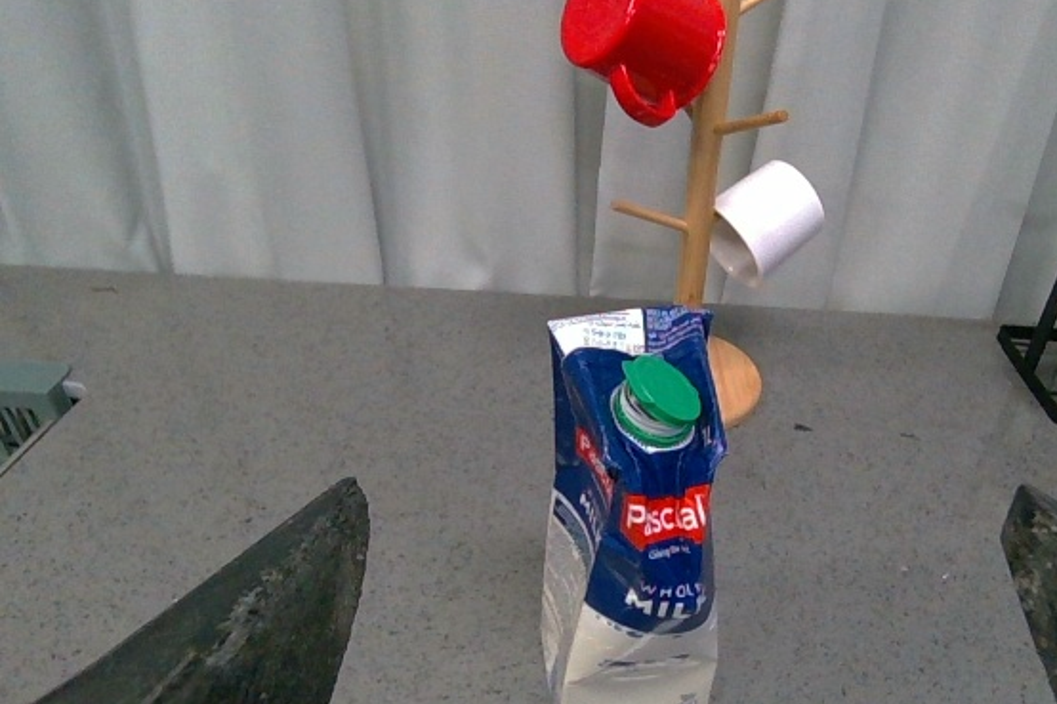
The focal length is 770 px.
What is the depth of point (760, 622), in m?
0.427
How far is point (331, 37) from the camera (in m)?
0.608
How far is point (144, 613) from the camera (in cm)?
41.0
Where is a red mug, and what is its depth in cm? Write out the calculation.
Position in the image: (638, 27)
Edge pixels: (568, 4), (710, 73)
Apparent size = √((710 − 568)² + (73 − 4)²) = 158 px
Actual size ≈ 9.0 cm
Distance from the camera = focal length × actual size ÷ apparent size = 770 × 9.0 ÷ 158 = 43.9 cm
